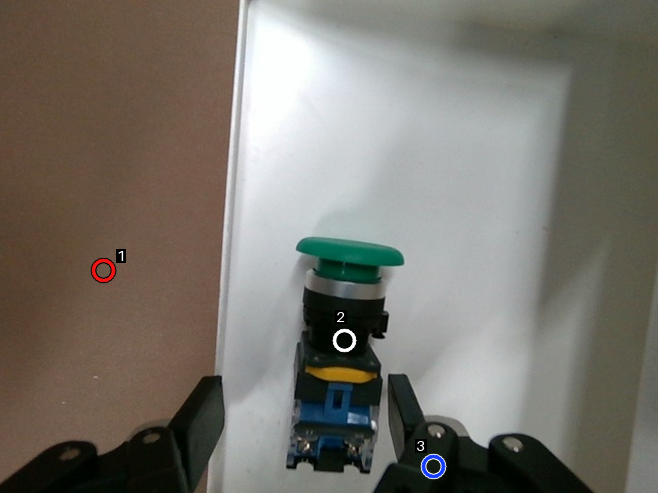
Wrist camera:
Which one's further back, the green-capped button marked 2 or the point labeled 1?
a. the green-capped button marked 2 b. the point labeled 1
b. the point labeled 1
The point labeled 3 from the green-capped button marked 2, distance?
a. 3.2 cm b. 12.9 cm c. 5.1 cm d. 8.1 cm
c. 5.1 cm
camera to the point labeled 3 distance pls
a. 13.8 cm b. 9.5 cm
b. 9.5 cm
